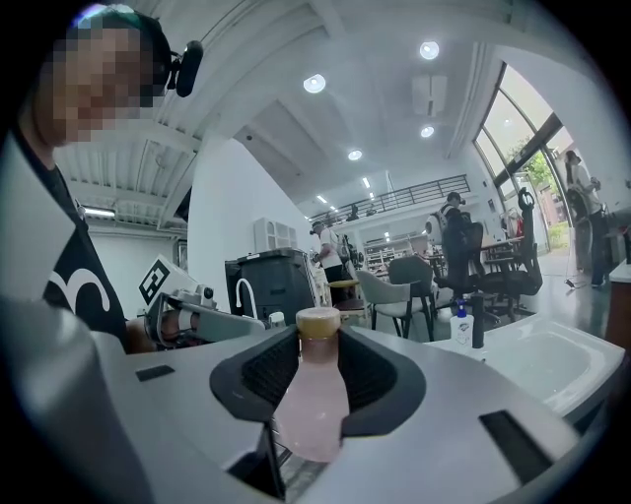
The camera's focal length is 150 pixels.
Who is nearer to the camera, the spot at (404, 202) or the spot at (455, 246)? spot at (455, 246)
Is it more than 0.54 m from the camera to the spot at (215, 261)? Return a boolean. True
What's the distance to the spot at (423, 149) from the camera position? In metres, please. 4.64
